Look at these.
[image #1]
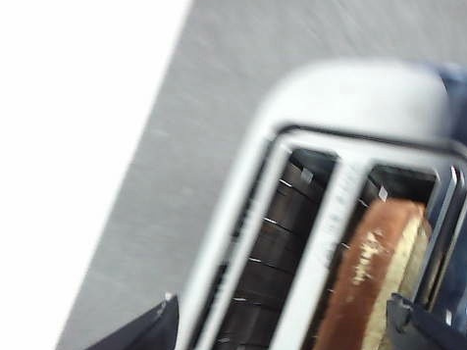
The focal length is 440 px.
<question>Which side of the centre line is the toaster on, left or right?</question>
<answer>right</answer>
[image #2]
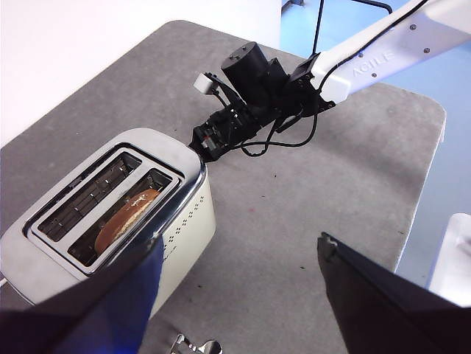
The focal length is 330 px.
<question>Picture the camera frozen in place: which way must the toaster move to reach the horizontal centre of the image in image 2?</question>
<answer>right</answer>
